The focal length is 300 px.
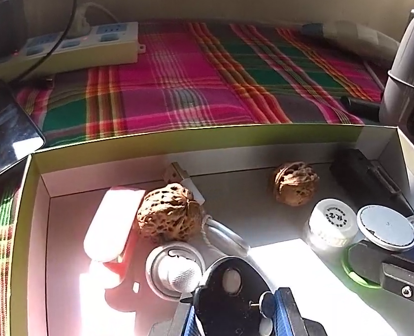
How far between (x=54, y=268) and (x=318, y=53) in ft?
1.349

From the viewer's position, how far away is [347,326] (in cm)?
11.9

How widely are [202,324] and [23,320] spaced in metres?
0.069

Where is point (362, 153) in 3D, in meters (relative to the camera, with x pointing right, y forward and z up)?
(0.115, 0.203, 0.014)

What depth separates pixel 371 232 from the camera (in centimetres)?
12.1

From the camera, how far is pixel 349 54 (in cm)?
40.4

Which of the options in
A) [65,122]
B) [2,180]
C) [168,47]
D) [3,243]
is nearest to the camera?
[3,243]

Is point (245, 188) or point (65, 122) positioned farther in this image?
point (65, 122)

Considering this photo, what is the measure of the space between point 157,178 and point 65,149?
0.182 ft

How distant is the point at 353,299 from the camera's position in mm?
130

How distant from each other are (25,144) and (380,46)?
448mm

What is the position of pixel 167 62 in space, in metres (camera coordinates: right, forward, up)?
(-0.043, 0.302, 0.113)

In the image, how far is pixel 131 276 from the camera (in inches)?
5.10

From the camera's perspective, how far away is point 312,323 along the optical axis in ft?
0.275

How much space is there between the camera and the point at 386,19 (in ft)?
1.535

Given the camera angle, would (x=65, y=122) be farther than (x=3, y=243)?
Yes

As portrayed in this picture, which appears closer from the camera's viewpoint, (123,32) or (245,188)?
(245,188)

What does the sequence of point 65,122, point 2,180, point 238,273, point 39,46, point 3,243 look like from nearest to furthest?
point 238,273
point 3,243
point 2,180
point 65,122
point 39,46

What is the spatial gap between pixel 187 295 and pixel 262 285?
33 mm

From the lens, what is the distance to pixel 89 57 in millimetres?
276

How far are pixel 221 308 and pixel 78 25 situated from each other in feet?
1.055

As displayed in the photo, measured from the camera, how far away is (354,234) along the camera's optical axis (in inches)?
5.43

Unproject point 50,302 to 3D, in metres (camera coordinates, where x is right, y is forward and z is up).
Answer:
(-0.075, 0.115, -0.059)
